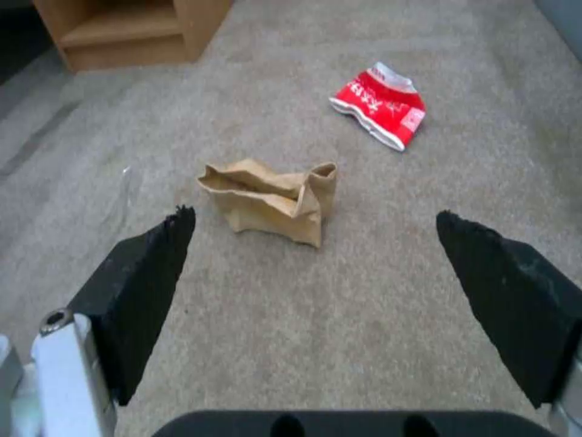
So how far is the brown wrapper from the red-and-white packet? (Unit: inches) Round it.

About 11 inches

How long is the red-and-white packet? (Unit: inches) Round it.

About 6 inches

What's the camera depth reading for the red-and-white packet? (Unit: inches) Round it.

About 21 inches

